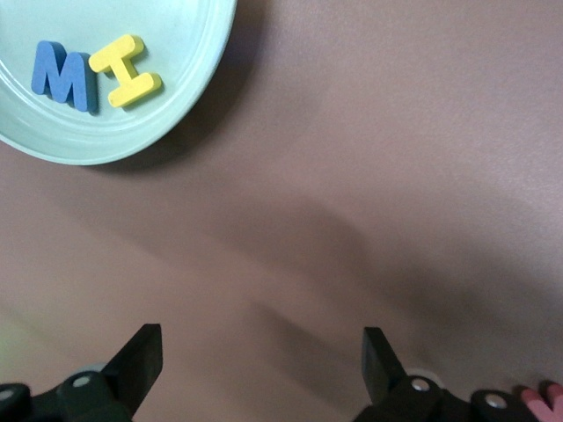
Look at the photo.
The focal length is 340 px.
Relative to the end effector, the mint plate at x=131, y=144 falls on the left.
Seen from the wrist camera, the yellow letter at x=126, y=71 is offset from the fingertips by 7.4 centimetres left.
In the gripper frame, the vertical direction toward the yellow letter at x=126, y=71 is up.
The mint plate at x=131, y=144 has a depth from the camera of 18.2 centimetres.
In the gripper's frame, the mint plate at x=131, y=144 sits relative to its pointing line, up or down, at 9.8 centimetres up.
